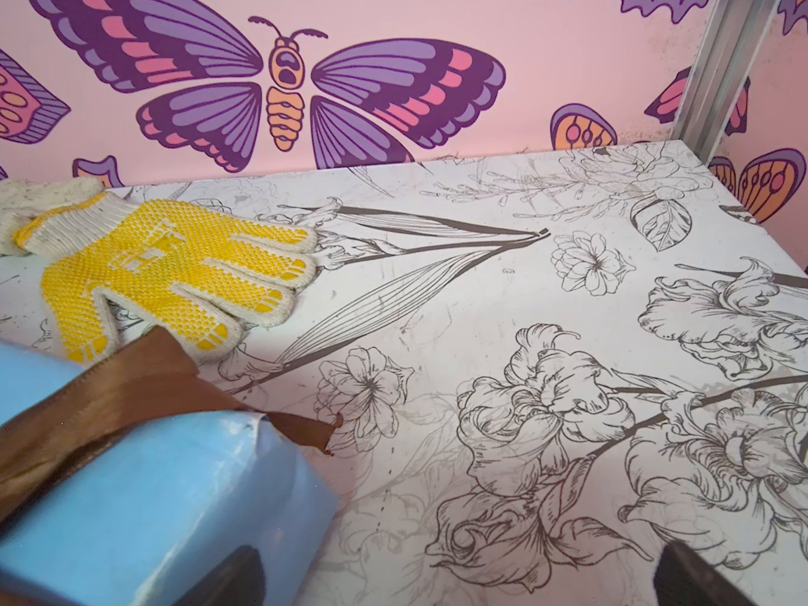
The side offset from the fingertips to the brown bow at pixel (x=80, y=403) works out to 112 mm to the left.
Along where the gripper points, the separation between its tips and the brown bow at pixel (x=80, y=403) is 35 mm.
